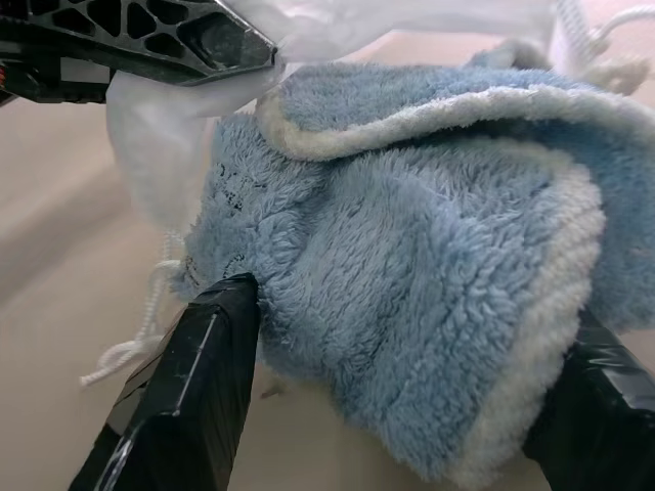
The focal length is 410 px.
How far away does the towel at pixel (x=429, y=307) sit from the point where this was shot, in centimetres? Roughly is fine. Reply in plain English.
From the lens, the towel at pixel (x=429, y=307) is about 6cm away.
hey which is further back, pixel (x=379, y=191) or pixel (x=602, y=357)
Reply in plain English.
Of the two, pixel (x=379, y=191) and pixel (x=602, y=357), the farther is pixel (x=379, y=191).
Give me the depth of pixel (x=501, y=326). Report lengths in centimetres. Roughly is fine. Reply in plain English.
From the lens, pixel (x=501, y=326) is about 6cm away.
